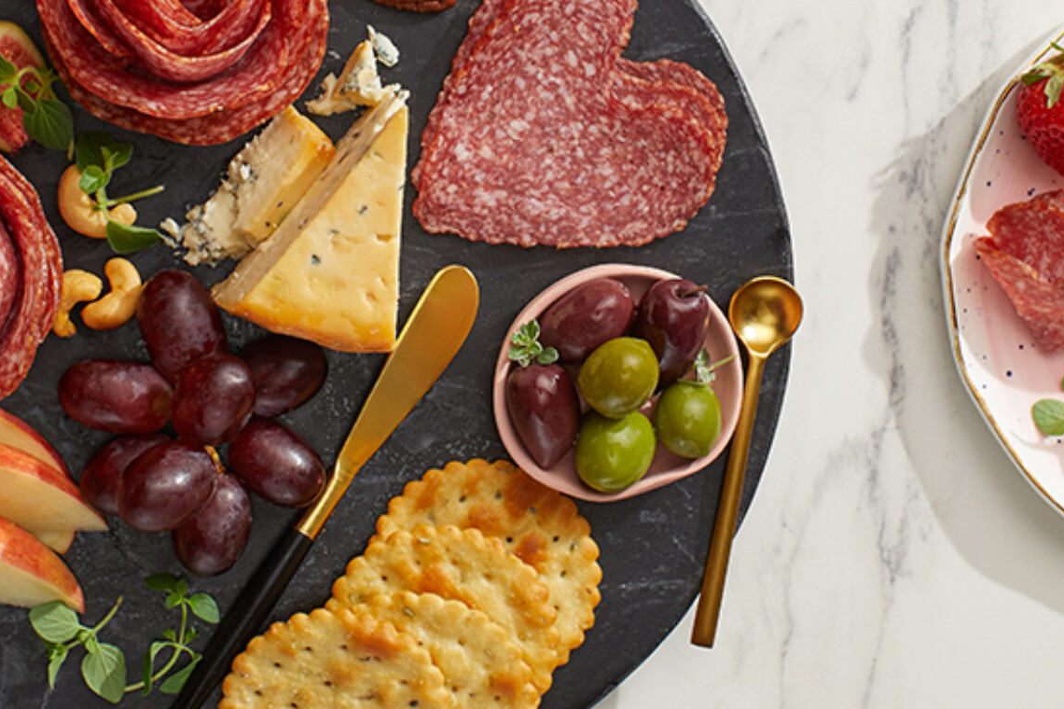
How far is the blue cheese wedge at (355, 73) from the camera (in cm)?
83.6
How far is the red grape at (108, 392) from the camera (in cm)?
81.8
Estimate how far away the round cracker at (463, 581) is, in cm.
83.8
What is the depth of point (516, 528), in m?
0.847
